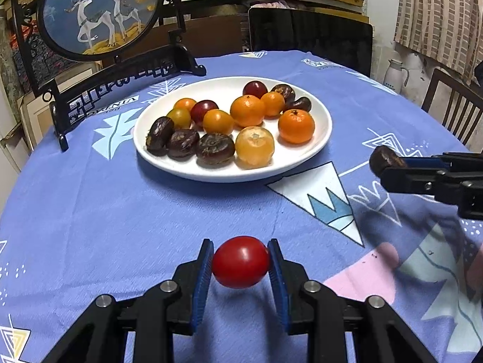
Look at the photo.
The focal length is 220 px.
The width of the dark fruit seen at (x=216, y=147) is 4.0 centimetres.
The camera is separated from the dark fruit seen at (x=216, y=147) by 21.7 centimetres.
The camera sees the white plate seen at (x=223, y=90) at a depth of 35.0 centimetres.
